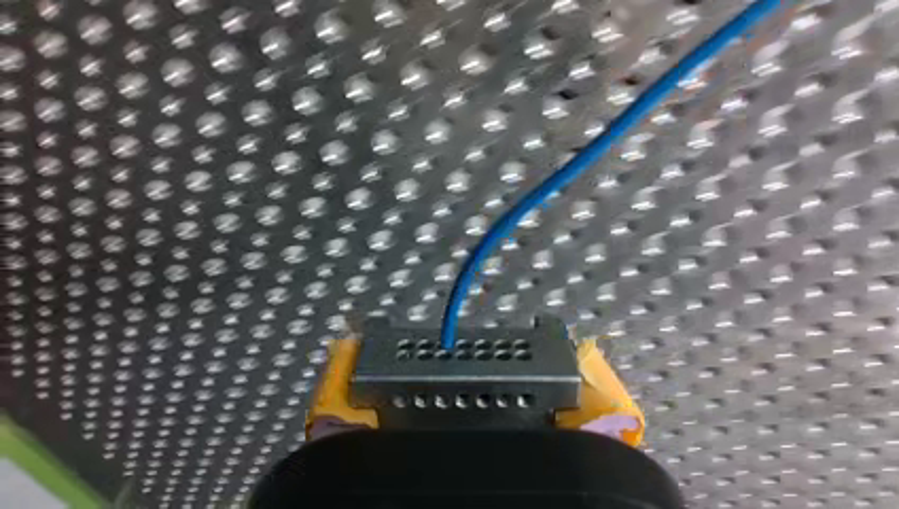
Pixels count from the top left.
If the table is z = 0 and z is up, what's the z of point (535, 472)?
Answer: 13.6 centimetres
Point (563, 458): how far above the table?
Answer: 13.3 centimetres
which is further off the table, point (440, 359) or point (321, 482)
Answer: point (321, 482)
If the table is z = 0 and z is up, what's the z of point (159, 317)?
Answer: 0.0 centimetres
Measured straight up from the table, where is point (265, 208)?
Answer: 0.0 centimetres
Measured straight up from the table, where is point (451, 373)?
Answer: 10.8 centimetres
